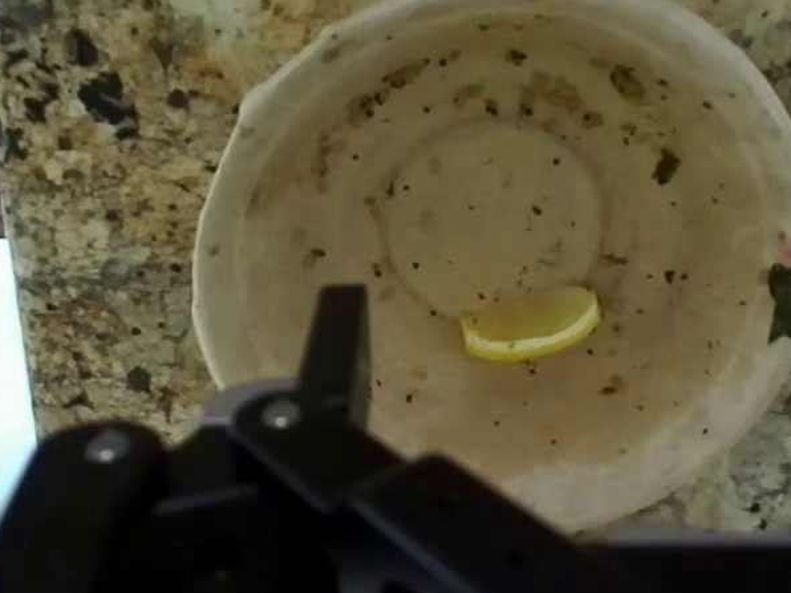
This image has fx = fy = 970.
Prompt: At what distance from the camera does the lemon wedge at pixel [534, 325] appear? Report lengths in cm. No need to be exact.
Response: The z-distance from the camera to the lemon wedge at pixel [534, 325] is 37 centimetres.

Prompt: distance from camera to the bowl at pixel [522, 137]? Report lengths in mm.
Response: Along the camera's viewing axis, the bowl at pixel [522, 137] is 359 millimetres out.

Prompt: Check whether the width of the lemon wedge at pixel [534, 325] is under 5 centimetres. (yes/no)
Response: yes

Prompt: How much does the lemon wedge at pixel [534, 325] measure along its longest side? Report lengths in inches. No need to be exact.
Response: In the real world, the longest dimension of the lemon wedge at pixel [534, 325] is about 2 inches.

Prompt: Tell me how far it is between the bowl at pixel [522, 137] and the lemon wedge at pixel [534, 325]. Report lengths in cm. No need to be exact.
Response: The Euclidean distance from the bowl at pixel [522, 137] to the lemon wedge at pixel [534, 325] measures 7 centimetres.

